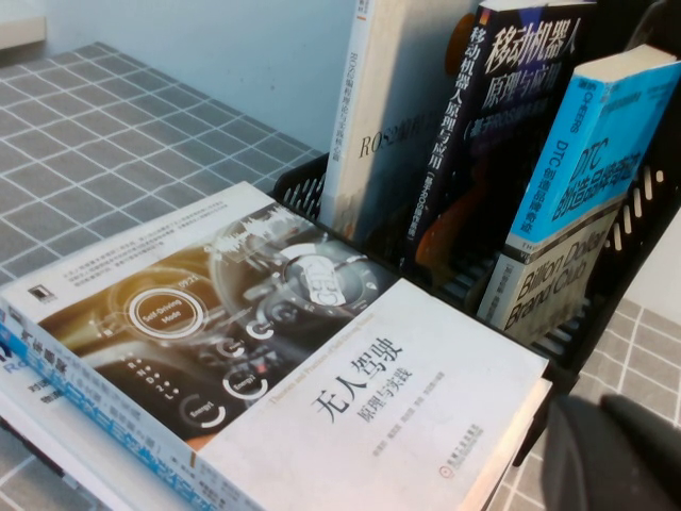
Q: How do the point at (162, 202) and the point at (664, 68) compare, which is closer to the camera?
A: Going with the point at (664, 68).
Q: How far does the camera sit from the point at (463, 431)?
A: 32.8 cm from the camera.
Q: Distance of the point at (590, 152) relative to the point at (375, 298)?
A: I'd say 16.4 cm.
